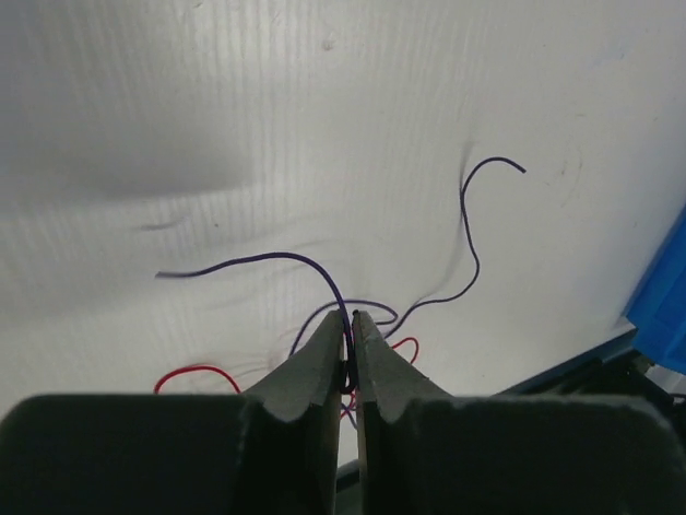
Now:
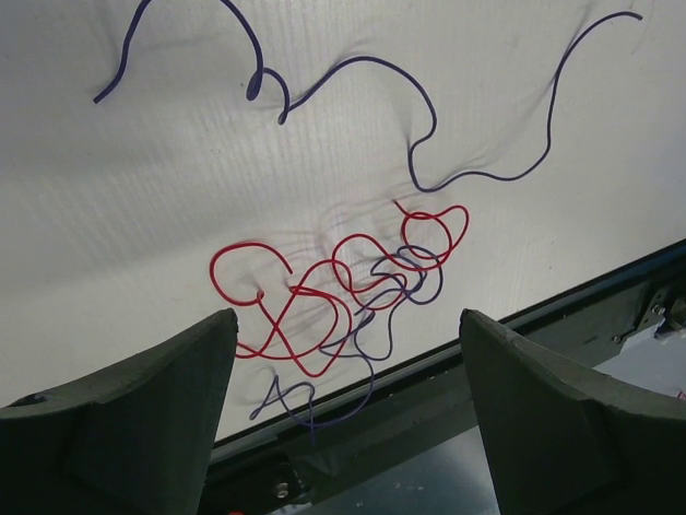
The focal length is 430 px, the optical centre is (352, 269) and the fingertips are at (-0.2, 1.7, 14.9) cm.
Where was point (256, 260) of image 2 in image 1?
[202, 383]
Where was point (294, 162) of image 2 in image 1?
[259, 308]
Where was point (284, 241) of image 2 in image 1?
[235, 363]
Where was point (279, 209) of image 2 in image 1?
[235, 336]
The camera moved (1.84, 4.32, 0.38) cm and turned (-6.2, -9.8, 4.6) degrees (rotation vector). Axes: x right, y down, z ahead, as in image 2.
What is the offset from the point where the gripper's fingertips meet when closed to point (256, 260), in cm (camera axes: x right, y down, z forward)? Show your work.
Same point in image 1: (202, 383)
Lens distortion: small
Corrected for the turn = (202, 383) rotated by (6.2, 9.8, -4.6) degrees = (290, 339)
Shift in y = 339 - 260 = 79 px
Pixels from centre = 339 - 269 = 70 px
Depth = (focal length * move down - pixels from centre * move ahead) / shift = (430 * 4.32 - 70 * 0.38) / 79 = (1857.6 - 26.6) / 79 = 1831 / 79 = 23.2 cm
Right of the camera = (x - centre x) * depth / focal length = (256 - 352) * 23.2 / 430 = -5.2 cm
Down from the camera = (y - centre y) * depth / focal length = (260 - 269) * 23.2 / 430 = -0.5 cm
Offset = (right, down, depth) - fingertips = (-5.2, -0.5, 23.2) - (-0.2, 1.7, 14.9) = (-5.0, -2.2, 8.3) cm
Would closing now pinch that exact spot? no
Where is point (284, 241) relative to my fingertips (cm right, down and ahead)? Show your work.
Same point in image 1: (235, 363)
Lens distortion: small
Corrected for the turn = (235, 363) rotated by (6.2, 9.8, -4.6) degrees = (318, 319)
Shift in y = 319 - 241 = 78 px
Pixels from centre = 319 - 269 = 50 px
Depth = (focal length * move down - pixels from centre * move ahead) / shift = (430 * 4.32 - 50 * 0.38) / 78 = (1857.6 - 19) / 78 = 1838.6 / 78 = 23.6 cm
Right of the camera = (x - centre x) * depth / focal length = (284 - 352) * 23.6 / 430 = -3.7 cm
Down from the camera = (y - centre y) * depth / focal length = (241 - 269) * 23.6 / 430 = -1.5 cm
Offset = (right, down, depth) - fingertips = (-3.7, -1.5, 23.6) - (-0.2, 1.7, 14.9) = (-3.5, -3.2, 8.7) cm
Would closing now pinch that exact spot? no
